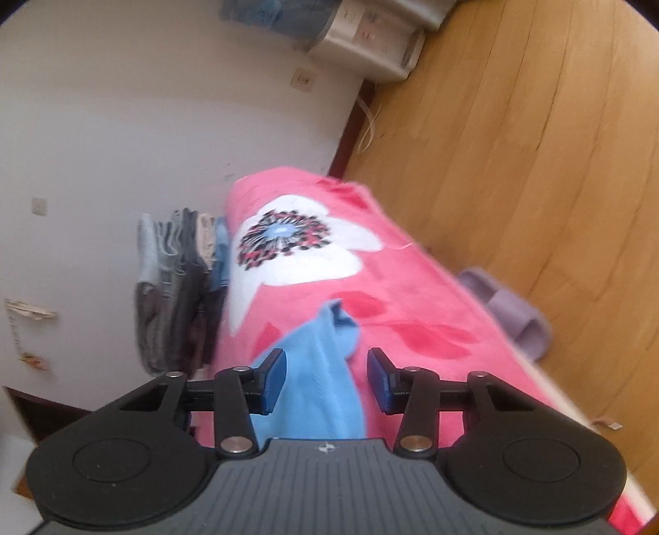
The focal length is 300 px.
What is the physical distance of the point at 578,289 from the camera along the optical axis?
41.8 cm

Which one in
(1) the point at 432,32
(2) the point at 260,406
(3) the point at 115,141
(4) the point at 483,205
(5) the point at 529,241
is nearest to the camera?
(2) the point at 260,406

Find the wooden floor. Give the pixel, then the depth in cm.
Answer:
(536, 165), 51.4 cm

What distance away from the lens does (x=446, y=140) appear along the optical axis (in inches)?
30.59

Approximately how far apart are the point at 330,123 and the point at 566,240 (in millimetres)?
1102

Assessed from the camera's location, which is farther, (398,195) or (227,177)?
(227,177)

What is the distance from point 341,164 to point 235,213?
97.7 cm

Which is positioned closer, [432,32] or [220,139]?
[432,32]

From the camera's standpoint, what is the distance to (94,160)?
97.2 centimetres

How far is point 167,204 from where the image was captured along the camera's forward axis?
3.938 ft

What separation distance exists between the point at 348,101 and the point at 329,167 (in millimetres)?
327

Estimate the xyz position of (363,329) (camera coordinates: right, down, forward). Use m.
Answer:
(0.024, 0.031, 0.203)

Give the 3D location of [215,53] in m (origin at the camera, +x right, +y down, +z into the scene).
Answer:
(-0.452, -0.925, 0.926)

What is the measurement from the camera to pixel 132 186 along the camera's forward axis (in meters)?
1.100

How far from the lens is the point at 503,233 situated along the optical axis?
1.935ft

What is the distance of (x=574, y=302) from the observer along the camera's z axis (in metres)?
0.424

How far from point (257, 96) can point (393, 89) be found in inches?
22.04

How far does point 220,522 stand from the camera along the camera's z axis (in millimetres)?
34
